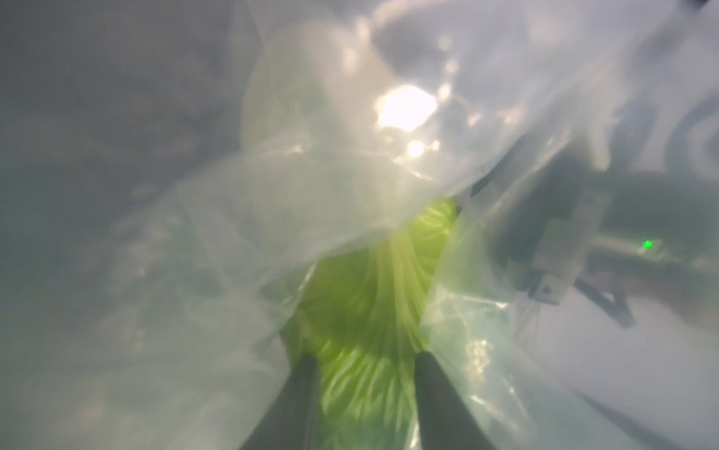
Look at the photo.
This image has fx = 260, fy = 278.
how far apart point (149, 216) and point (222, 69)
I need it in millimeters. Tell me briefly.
Somewhere around 71 millimetres.
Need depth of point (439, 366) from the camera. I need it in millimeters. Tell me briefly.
Around 85 millimetres.
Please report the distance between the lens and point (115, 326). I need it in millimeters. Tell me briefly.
Roughly 115 millimetres.
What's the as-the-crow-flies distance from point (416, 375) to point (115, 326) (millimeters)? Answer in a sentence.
My estimate is 128 millimetres.
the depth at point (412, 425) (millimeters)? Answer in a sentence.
It's roughly 85 millimetres from the lens.
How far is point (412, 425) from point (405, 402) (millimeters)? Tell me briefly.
~6 millimetres
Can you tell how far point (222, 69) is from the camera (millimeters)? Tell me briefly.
123 millimetres from the camera.
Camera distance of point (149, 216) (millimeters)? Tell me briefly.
About 116 millimetres from the camera.
